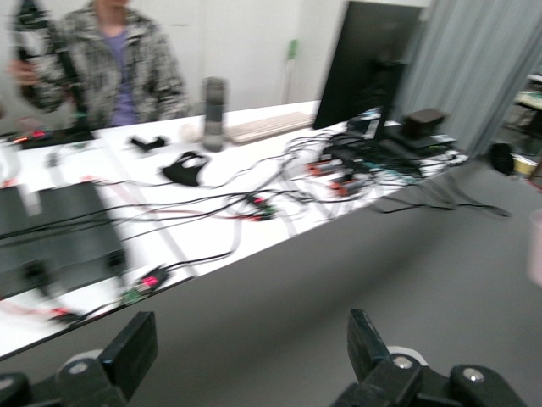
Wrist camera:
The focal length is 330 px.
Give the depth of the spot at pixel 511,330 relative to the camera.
24.5 inches.
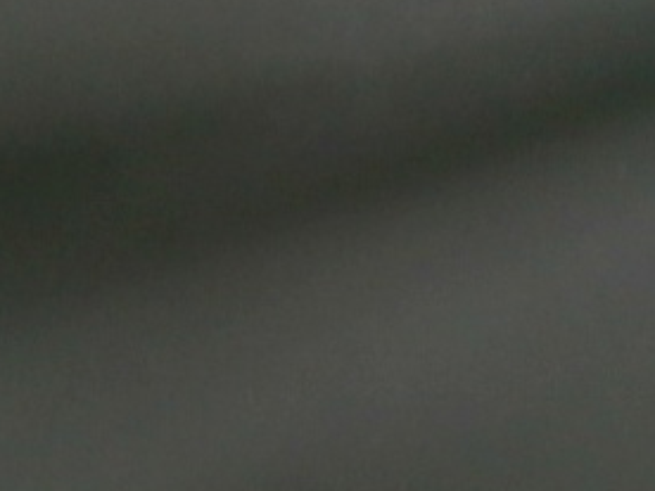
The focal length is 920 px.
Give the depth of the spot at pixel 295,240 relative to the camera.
23.3 inches.
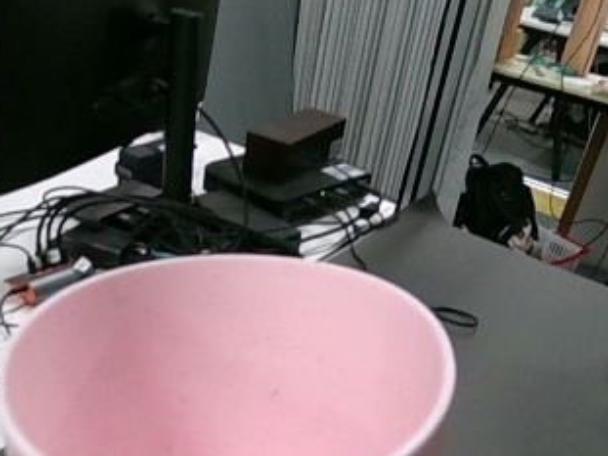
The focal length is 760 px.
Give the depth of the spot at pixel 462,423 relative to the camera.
32.4 inches.
